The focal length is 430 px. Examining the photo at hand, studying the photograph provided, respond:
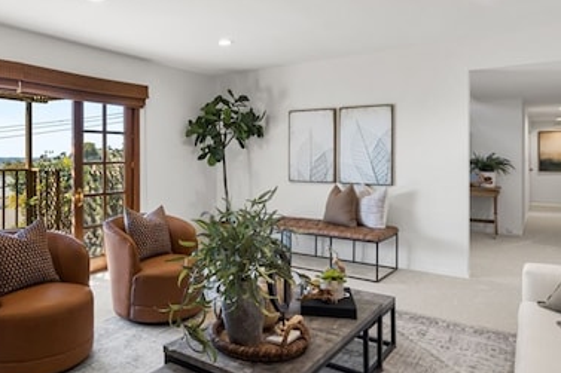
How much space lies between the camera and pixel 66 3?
3.05 meters

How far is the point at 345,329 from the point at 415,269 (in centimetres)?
304

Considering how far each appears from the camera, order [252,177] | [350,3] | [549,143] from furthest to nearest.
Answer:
1. [549,143]
2. [252,177]
3. [350,3]

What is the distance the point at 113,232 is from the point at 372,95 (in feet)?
11.2

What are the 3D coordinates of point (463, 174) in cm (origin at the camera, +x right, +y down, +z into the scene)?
(184, -15, 487)

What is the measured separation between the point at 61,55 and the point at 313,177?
3.31 meters

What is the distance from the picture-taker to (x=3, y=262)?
2460 millimetres

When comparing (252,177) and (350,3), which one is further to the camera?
(252,177)

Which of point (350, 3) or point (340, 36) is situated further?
point (340, 36)

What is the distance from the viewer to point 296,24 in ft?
13.0

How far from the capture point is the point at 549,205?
1201cm

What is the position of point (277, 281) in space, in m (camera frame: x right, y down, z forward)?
(-0.04, 0.52, 2.47)

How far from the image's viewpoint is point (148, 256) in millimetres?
3476

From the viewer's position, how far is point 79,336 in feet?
8.19

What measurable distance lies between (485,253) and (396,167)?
1.93 m

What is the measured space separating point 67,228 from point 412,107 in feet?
13.4

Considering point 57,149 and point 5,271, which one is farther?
point 57,149

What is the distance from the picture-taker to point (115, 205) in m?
4.83

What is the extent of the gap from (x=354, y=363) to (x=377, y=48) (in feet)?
11.4

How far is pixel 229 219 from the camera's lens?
2007mm

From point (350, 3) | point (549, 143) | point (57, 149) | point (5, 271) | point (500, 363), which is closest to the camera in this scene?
point (5, 271)

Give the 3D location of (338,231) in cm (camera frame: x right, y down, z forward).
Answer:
(57, 46, 480)

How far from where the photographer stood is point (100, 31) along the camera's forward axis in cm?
382
